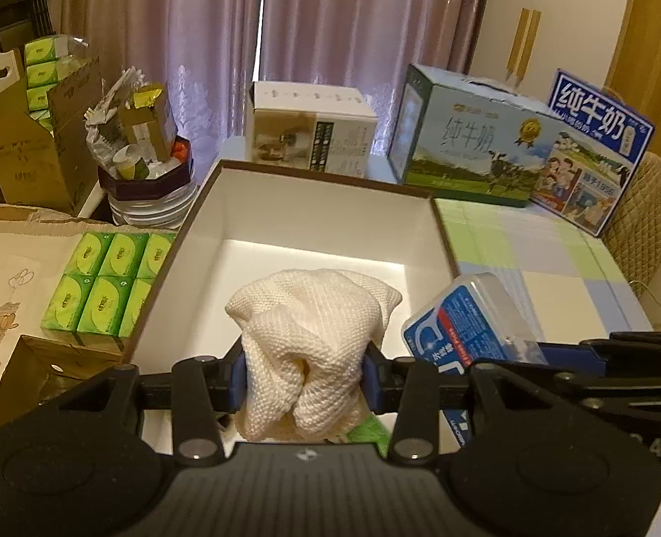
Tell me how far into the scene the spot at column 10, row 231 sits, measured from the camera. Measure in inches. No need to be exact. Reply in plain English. 29 inches or so.
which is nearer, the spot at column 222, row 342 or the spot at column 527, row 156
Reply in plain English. the spot at column 222, row 342
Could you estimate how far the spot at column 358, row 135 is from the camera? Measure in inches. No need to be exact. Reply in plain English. I'd say 20 inches.
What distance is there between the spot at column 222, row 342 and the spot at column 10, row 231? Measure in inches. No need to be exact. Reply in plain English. About 35 inches.
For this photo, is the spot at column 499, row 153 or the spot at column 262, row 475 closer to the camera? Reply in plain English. Looks like the spot at column 262, row 475.
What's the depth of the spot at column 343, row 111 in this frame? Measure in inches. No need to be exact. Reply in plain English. About 20 inches from the camera.
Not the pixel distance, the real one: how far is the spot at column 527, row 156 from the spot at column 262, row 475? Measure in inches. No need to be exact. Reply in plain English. Roughly 26 inches in a straight line.
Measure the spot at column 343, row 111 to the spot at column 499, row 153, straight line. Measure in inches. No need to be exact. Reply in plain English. I'd say 11 inches.
